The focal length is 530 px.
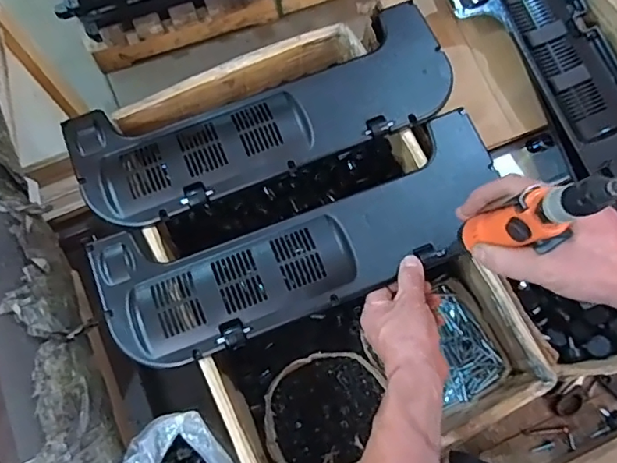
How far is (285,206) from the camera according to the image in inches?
29.83

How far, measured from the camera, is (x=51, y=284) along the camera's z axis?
24.43 inches

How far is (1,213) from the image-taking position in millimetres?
626

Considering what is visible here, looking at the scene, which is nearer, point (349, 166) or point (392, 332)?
point (392, 332)

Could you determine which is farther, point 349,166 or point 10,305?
point 349,166

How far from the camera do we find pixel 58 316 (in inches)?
24.06

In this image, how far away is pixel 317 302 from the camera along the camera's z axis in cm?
59.2

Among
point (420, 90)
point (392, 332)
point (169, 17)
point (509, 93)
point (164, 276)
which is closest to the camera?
point (392, 332)

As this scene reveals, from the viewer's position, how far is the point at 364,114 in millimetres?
653

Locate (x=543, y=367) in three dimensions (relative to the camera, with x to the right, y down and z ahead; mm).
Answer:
(257, 149, 581)

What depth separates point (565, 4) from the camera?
0.724 m

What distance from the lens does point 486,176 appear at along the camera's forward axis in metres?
0.629

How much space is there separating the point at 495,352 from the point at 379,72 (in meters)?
0.391

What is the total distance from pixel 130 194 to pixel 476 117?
0.458m

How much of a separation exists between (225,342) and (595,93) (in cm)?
58.8

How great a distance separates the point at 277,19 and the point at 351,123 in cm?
123.5

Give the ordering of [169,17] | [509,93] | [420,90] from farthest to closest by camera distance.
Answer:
[169,17], [509,93], [420,90]

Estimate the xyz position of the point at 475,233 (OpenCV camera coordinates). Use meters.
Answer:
(0.149, 0.002, 0.472)

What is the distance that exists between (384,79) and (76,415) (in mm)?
534

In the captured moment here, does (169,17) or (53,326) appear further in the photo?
(169,17)

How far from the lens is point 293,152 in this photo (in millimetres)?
633

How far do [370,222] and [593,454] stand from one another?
48.2 centimetres

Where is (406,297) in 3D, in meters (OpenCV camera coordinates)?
(0.104, 0.070, 0.560)
